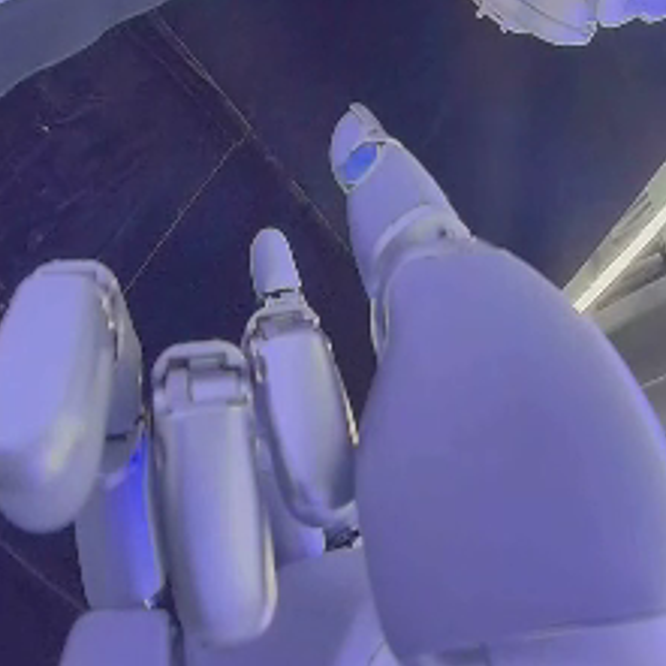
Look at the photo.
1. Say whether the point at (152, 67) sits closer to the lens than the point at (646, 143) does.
yes
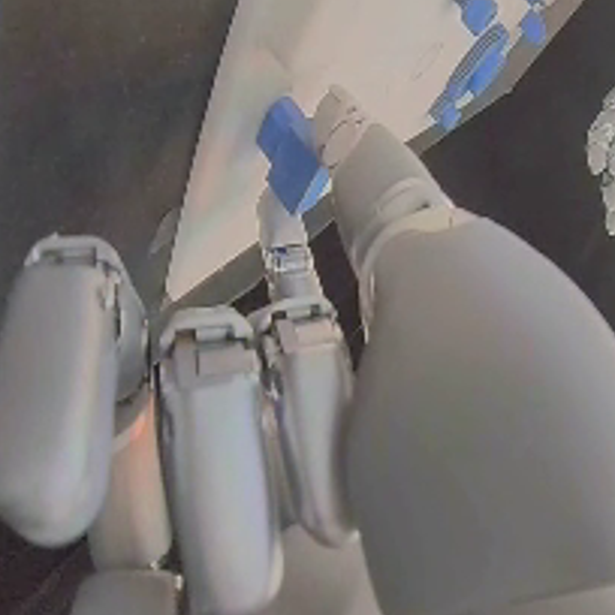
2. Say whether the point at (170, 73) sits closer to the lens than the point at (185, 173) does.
yes
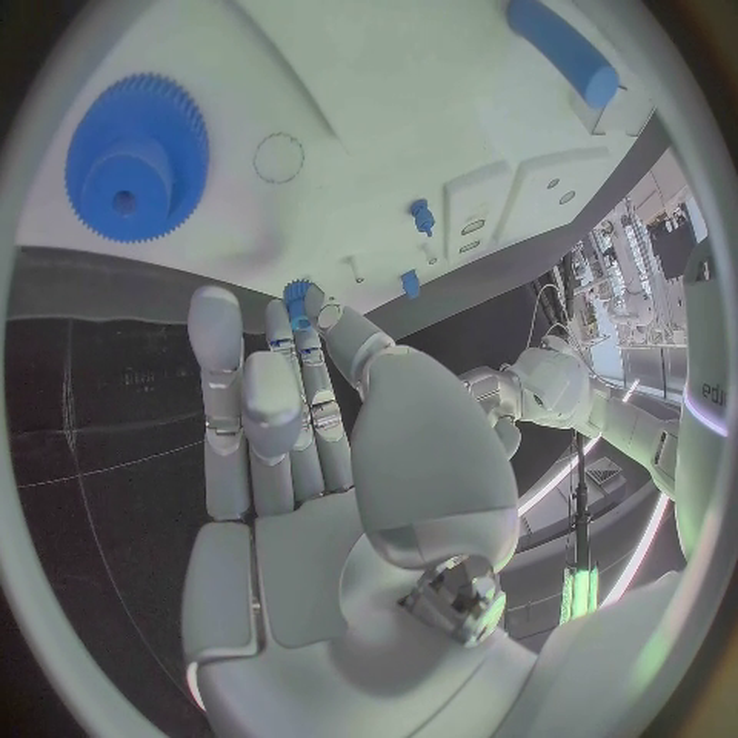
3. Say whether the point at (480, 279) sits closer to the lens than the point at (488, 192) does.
no
